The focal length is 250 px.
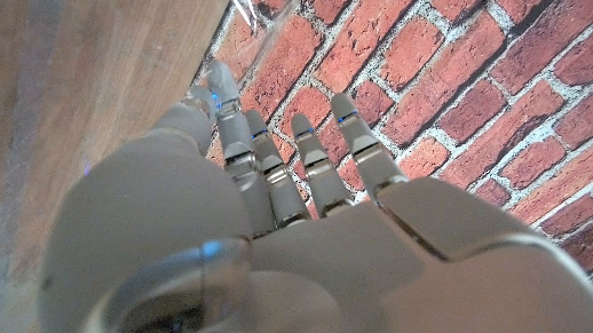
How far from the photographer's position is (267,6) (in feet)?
1.160

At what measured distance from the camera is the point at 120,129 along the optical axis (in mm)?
265

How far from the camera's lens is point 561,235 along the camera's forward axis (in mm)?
516

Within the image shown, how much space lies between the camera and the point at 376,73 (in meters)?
0.391

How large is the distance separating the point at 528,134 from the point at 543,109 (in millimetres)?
37

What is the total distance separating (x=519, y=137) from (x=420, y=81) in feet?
0.593

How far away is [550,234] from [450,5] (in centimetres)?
42.6

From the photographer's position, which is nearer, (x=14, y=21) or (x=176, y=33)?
(x=14, y=21)

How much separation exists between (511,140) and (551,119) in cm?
5.4

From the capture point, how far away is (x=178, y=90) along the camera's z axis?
35.8 cm

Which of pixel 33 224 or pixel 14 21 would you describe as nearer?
pixel 14 21

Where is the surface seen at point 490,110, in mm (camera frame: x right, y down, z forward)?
(287, -78, 416)

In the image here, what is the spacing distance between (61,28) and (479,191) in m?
0.566

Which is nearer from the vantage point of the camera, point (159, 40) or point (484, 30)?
point (159, 40)

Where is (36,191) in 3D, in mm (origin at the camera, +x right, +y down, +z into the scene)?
(-217, 19, 189)

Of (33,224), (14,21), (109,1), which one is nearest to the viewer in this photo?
(14,21)

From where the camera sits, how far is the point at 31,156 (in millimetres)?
164

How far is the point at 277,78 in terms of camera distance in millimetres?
390

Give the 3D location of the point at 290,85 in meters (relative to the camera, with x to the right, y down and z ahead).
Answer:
(-0.012, -0.116, 0.395)

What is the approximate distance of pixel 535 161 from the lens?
0.450 metres

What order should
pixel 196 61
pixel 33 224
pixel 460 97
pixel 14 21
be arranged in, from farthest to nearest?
pixel 460 97 → pixel 196 61 → pixel 33 224 → pixel 14 21

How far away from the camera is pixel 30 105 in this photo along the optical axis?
0.462 feet

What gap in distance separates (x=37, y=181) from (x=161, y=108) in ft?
0.589
